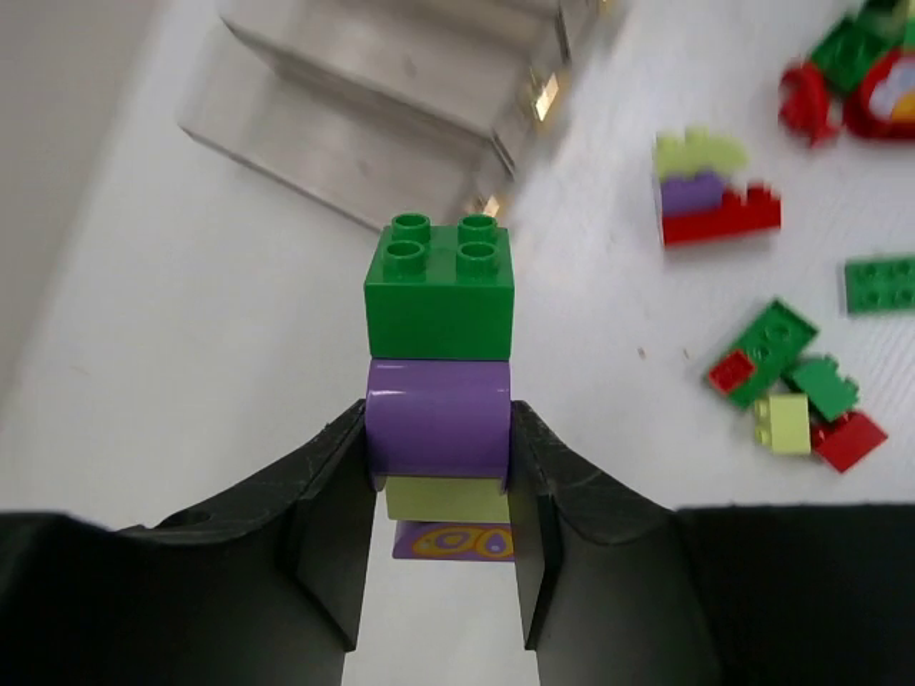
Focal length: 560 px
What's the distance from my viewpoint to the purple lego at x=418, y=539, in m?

about 0.167 m

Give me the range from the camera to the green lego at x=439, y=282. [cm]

about 11.7 cm

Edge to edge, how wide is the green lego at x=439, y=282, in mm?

about 31 mm

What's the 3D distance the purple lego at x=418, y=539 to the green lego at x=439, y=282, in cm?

about 8.7 cm

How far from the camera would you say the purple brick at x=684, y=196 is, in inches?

about 12.1 in

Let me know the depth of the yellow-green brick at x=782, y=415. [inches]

about 12.2 in

